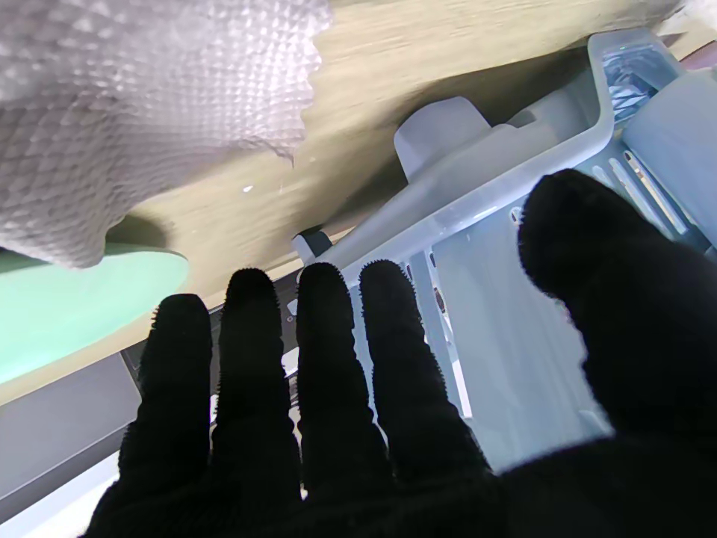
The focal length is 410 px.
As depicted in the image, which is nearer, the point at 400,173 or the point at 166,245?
the point at 166,245

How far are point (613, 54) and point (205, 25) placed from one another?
0.306m

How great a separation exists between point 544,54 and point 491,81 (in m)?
0.038

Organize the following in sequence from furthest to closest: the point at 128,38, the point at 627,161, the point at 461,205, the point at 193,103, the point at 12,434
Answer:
1. the point at 12,434
2. the point at 627,161
3. the point at 461,205
4. the point at 193,103
5. the point at 128,38

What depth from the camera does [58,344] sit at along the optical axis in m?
0.276

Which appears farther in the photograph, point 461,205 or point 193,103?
point 461,205

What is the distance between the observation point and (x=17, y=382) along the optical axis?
0.358 m

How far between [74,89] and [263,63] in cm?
5.5

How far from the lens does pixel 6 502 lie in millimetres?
431

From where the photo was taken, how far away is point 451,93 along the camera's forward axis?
24.5 centimetres

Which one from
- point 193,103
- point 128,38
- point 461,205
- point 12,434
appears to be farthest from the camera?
point 12,434

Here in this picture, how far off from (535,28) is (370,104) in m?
0.099

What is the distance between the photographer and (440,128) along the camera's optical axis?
236mm

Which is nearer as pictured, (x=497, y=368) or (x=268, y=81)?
(x=268, y=81)

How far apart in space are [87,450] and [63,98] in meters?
0.526

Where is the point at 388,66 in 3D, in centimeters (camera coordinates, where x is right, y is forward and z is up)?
(1.2, 17.2, 8.5)

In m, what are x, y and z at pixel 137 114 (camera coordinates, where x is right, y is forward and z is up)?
(-0.064, 0.113, 0.045)

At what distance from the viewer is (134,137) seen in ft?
0.396

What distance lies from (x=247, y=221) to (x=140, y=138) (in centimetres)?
14.3

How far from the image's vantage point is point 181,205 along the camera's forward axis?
0.187m

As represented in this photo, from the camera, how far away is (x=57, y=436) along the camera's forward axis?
1.528ft

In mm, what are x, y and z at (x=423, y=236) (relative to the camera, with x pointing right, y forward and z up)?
(32, 209, 16)

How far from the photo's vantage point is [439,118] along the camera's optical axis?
237 millimetres
